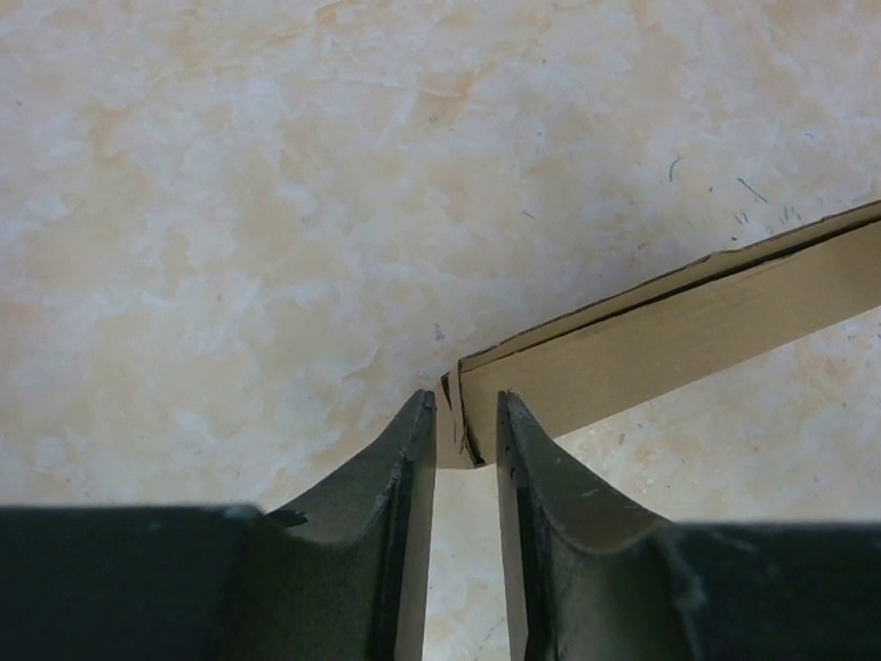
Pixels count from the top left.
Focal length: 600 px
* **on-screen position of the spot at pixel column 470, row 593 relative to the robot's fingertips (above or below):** Below.
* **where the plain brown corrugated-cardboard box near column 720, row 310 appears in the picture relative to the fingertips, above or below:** Above.
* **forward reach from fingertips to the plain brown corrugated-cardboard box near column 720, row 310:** 5.7 cm.
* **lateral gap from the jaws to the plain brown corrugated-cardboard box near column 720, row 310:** 8.8 cm to the right.
